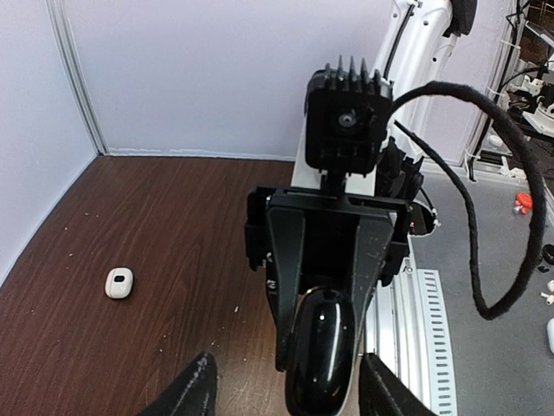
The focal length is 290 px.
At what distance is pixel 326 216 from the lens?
0.156 meters

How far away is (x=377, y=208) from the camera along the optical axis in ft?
0.563

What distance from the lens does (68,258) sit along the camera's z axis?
0.458m

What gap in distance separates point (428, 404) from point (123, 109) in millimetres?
890

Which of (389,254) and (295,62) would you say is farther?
(295,62)

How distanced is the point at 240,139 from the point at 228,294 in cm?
41.1

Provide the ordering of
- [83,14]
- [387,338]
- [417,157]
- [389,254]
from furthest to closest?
[83,14], [417,157], [387,338], [389,254]

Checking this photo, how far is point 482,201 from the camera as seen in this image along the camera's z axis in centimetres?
54.9

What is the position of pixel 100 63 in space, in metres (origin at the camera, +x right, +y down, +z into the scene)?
(-0.465, -0.388, 0.569)

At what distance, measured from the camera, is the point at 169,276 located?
439 millimetres

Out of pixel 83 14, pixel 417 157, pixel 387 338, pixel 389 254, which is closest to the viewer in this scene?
pixel 389 254

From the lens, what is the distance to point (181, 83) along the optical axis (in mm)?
602

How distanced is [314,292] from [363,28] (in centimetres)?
55.0

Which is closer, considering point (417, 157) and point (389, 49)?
point (389, 49)

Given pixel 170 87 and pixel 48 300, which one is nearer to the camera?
pixel 48 300

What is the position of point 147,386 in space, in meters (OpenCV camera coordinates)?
(-0.182, 0.225, 0.314)

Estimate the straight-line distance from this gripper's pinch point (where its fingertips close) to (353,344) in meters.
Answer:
0.028

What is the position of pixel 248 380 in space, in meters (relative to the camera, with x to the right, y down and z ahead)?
(-0.046, 0.207, 0.328)

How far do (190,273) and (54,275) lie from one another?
29.1 cm

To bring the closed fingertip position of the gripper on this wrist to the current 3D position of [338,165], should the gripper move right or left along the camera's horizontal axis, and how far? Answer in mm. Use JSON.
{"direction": "right", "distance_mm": 25}

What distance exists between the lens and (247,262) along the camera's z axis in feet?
1.509

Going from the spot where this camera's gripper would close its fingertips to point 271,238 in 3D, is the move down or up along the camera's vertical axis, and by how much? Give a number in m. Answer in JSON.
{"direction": "up", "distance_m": 0.042}

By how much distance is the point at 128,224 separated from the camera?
51.9 centimetres

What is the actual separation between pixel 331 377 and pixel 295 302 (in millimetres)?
40

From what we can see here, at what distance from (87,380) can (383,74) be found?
0.541 metres

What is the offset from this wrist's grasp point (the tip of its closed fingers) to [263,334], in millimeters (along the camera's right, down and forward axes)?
(-29, 107, 280)

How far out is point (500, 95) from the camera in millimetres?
476
